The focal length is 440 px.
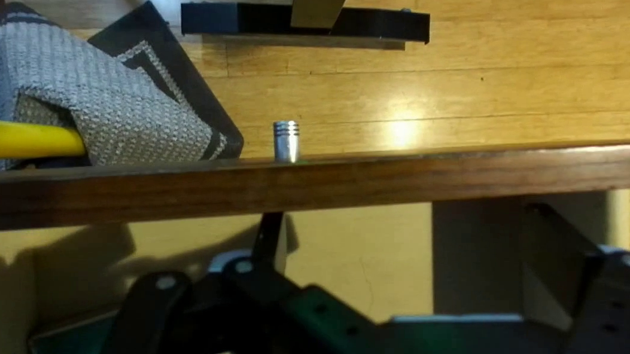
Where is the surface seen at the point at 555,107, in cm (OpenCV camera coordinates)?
(68.9, -20.0, 124.7)

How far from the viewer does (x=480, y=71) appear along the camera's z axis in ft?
3.991

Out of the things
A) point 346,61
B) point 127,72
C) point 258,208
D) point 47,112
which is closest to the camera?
point 258,208

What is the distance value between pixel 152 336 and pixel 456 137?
1.232 metres

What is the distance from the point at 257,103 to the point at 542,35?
0.816m

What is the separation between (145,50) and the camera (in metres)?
1.119

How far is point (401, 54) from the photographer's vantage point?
1.195 meters

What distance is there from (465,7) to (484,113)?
0.297 m

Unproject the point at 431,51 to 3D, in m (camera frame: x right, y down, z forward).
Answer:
(0.319, -0.346, 1.198)

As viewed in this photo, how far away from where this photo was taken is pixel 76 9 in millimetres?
1094

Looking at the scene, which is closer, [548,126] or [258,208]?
[258,208]

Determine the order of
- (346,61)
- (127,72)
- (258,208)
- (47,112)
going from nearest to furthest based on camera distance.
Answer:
(258,208), (47,112), (127,72), (346,61)

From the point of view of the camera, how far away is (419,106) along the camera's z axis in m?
1.216

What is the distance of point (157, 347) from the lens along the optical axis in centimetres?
8.8

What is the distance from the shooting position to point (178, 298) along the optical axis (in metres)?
0.103

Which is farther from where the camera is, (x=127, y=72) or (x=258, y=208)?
(x=127, y=72)

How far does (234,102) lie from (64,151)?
0.425m

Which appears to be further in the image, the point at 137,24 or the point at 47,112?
the point at 137,24

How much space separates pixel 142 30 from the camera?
111.6 cm

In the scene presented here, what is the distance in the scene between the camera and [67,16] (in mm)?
1094

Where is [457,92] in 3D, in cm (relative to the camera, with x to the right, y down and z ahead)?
(39.8, -23.5, 122.0)

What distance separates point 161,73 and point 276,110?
307 millimetres

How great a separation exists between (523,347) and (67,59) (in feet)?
3.730
